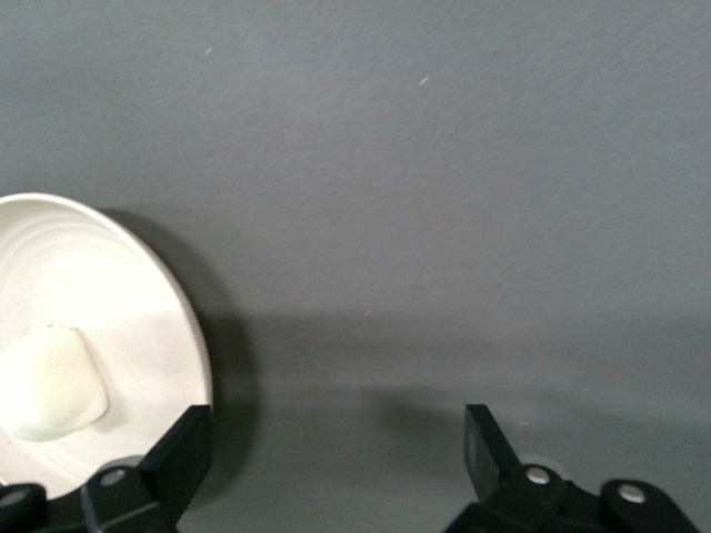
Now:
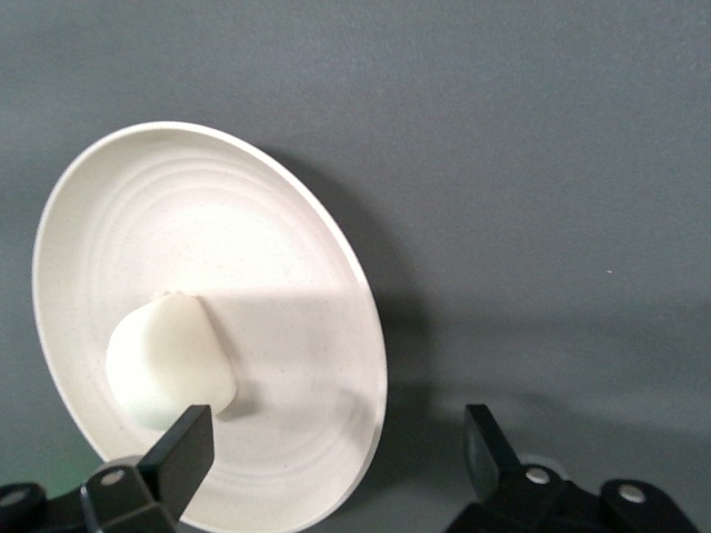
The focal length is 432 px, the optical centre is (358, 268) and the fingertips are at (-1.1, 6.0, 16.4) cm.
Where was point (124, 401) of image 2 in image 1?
[8, 420]
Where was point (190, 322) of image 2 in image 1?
[69, 350]
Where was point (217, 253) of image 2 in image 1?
[91, 293]
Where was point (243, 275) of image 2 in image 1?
[112, 311]
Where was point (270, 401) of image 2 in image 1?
[136, 413]
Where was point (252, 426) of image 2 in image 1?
[123, 436]
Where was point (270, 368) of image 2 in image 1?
[136, 385]
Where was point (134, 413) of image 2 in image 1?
[18, 430]
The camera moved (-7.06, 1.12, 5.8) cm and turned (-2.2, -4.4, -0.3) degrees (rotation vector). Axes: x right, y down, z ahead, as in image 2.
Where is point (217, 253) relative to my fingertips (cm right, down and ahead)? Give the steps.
In image 1: (91, 293)
Lens distortion: small
With the camera's turn undone = (91, 293) rotated by (2.2, 4.4, 0.3) degrees = (135, 274)
Disparity in x = 135 − 217 = -82 px
Pixels from centre = 135 − 358 = -223 px
Depth = (focal length × move right − pixels from centre × move ahead) ÷ disparity = (432 × (-7.06) − (-223) × 5.8) ÷ (-82) = (-3049.92 − (-1293.4)) ÷ (-82) = -1756.52 ÷ (-82) = 21.4 cm
Right of the camera = (x − centre x) × depth ÷ focal length = (217 − 358) × 21.4 ÷ 432 = -7.0 cm
Down from the camera = (y − centre y) × depth ÷ focal length = (253 − 268) × 21.4 ÷ 432 = -0.7 cm
Offset = (right, down, depth) − fingertips = (-7.0, -0.7, 21.4) − (-1.1, 6.0, 16.4) = (-5.9, -6.7, 5.0) cm
Between the fingers? no
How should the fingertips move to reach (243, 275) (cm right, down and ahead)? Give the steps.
In image 1: (112, 311)
Lens distortion: small
With the camera's turn undone = (112, 311) rotated by (2.2, 4.4, 0.3) degrees = (155, 292)
Disparity in x = 155 − 243 = -88 px
Pixels from centre = 155 − 358 = -203 px
Depth = (focal length × move right − pixels from centre × move ahead) ÷ disparity = (432 × (-7.06) − (-203) × 5.8) ÷ (-88) = (-3049.92 − (-1177.4)) ÷ (-88) = -1872.52 ÷ (-88) = 21.3 cm
Right of the camera = (x − centre x) × depth ÷ focal length = (243 − 358) × 21.3 ÷ 432 = -5.7 cm
Down from the camera = (y − centre y) × depth ÷ focal length = (275 − 268) × 21.3 ÷ 432 = 0.3 cm
Offset = (right, down, depth) − fingertips = (-5.7, 0.3, 21.3) − (-1.1, 6.0, 16.4) = (-4.6, -5.7, 4.9) cm
Between the fingers? no
